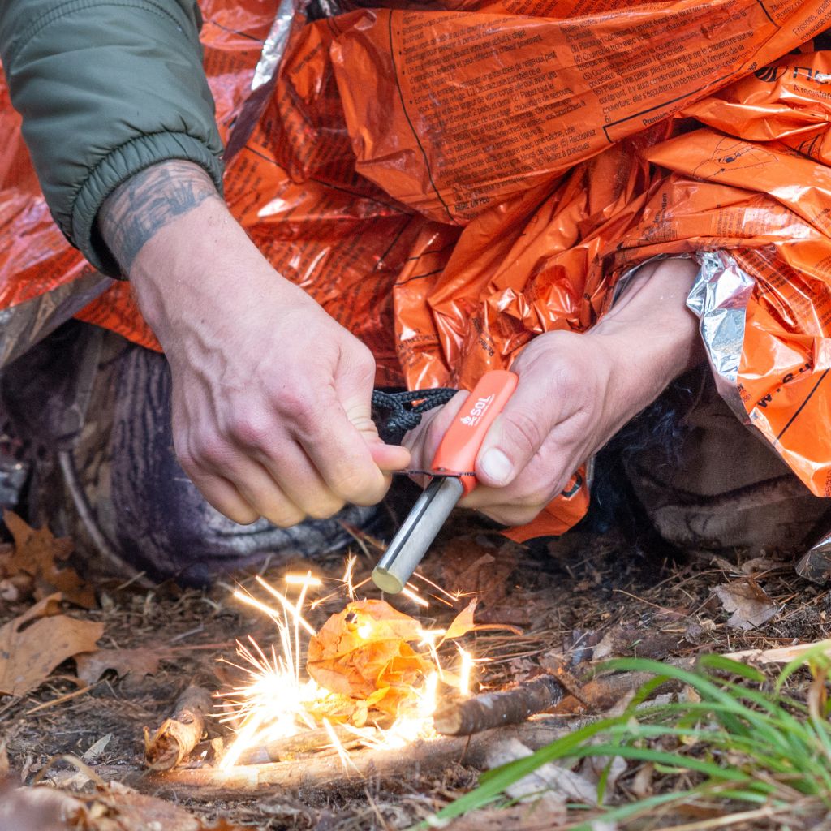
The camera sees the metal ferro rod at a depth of 616 millimeters.
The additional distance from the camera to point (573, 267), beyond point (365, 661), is 124 millimeters.
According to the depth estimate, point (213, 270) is 658 millimeters from the camera.
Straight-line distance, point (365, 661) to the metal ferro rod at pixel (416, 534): 80 millimeters.
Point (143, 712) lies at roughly 741 millimeters from the camera.
